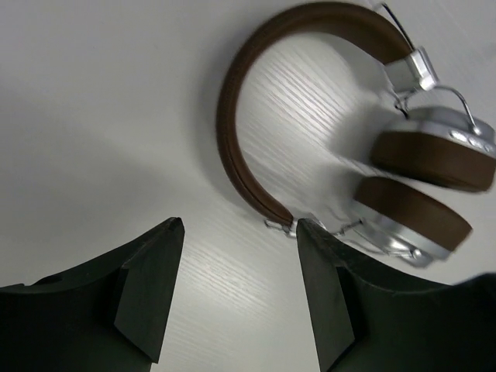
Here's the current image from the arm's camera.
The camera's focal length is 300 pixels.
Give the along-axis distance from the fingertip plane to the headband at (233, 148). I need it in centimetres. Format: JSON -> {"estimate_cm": 6}
